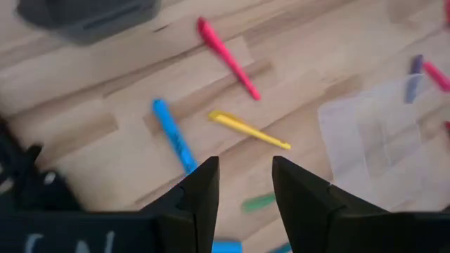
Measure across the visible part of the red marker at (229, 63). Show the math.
Physical span: about 13.2 cm
Opposite edges: (198, 20), (255, 99)
Span in pixels = sqrt((255 - 198)^2 + (99 - 20)^2) = 97 px
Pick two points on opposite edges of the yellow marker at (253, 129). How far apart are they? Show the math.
Physical span: about 13.3 cm
Opposite edges: (210, 112), (290, 145)
Span in pixels = sqrt((290 - 210)^2 + (145 - 112)^2) = 87 px
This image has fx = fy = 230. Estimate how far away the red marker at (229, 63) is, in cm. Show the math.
Distance = focal length * physical span / span in pixels = 230 * 13.2 / 97 = 31.3 cm
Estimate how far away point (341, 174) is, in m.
0.386
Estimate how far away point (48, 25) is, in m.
0.196
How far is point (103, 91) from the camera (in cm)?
27.9
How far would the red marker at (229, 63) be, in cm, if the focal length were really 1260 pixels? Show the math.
Distance = focal length * physical span / span in pixels = 1260 * 13.2 / 97 = 171.5 cm
